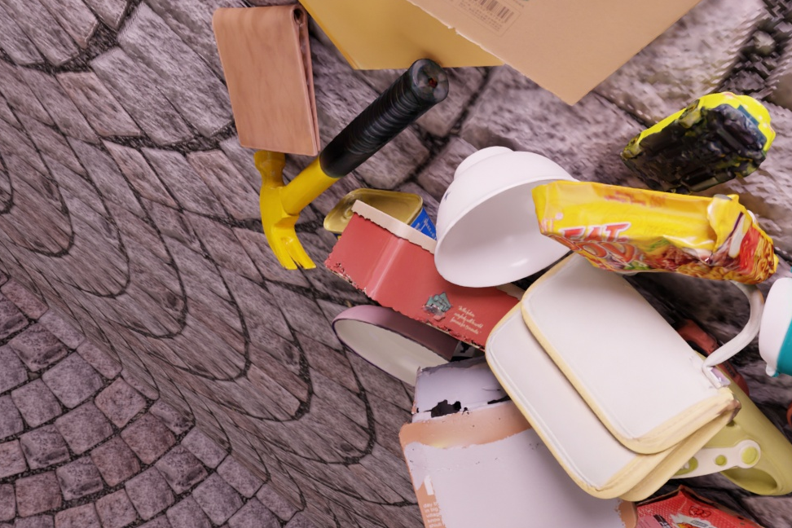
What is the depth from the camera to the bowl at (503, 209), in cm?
53.1
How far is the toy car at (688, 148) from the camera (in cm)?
42.7
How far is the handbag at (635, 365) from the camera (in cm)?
52.6
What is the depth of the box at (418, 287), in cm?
60.9
